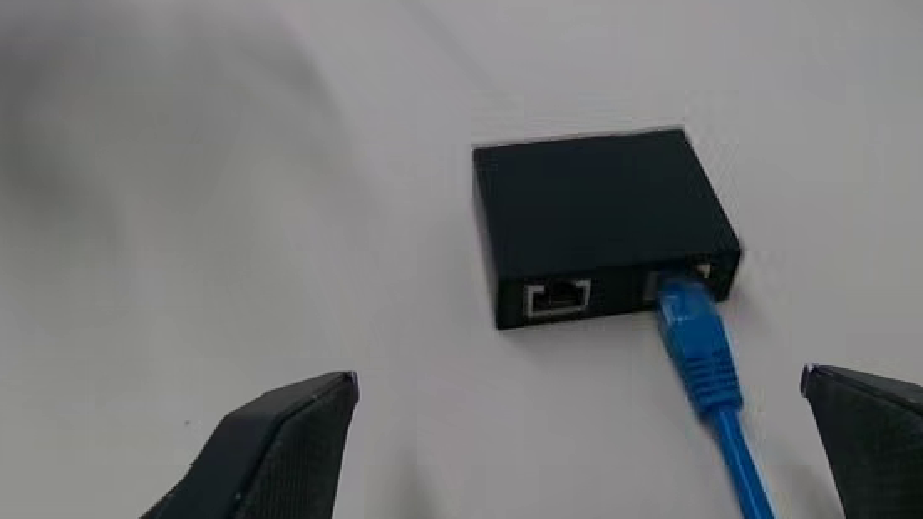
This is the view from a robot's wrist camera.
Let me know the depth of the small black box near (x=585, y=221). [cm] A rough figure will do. 15
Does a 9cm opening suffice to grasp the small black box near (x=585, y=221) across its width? yes
